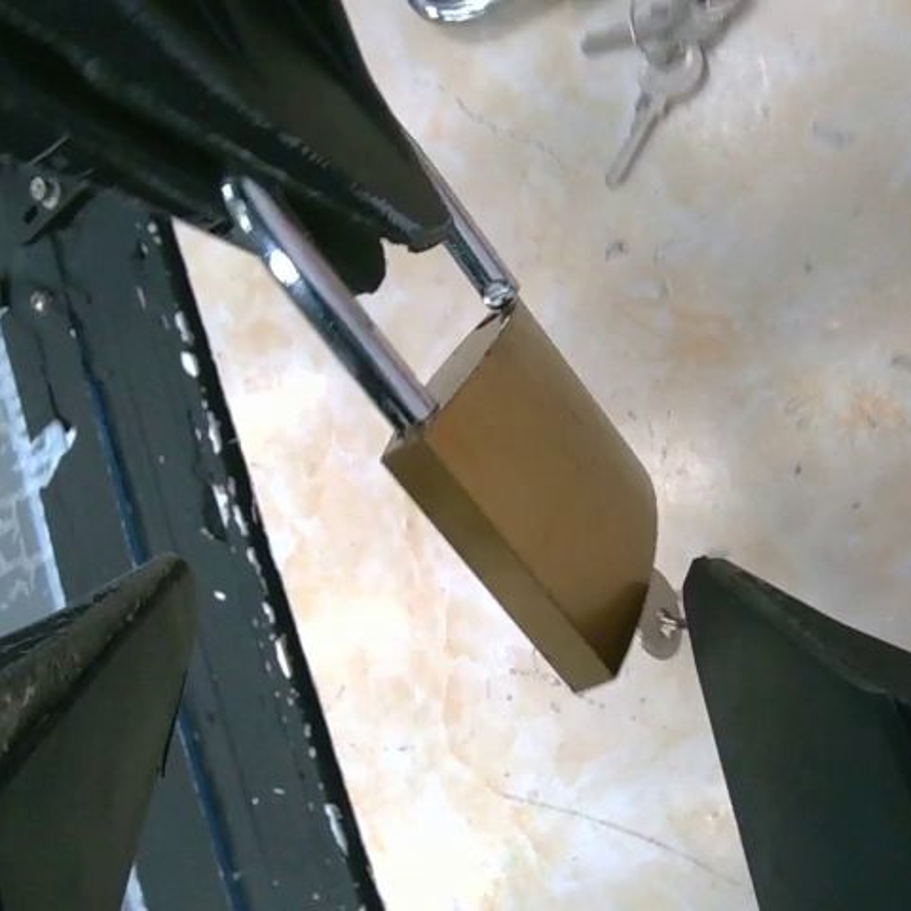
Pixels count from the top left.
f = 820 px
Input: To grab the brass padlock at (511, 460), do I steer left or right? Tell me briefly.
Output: The brass padlock lies to the gripper's right.
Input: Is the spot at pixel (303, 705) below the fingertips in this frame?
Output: Yes.
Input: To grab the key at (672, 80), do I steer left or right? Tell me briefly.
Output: The key at (672, 80) lies to the gripper's right.
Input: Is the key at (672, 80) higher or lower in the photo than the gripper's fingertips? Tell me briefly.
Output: In the photo, the key at (672, 80) appears higher than the gripper's fingertips.
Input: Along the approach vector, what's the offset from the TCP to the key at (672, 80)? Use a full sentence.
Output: The approach depth from the fingertips to the key at (672, 80) is about 15.0 centimetres.
